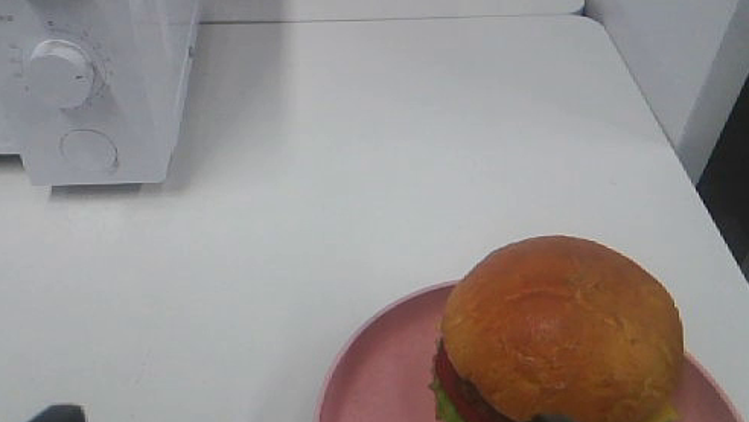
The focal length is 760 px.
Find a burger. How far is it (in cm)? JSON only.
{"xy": [559, 361], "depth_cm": 32.3}
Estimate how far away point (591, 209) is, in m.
0.509
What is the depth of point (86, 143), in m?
0.483
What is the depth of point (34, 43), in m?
0.433
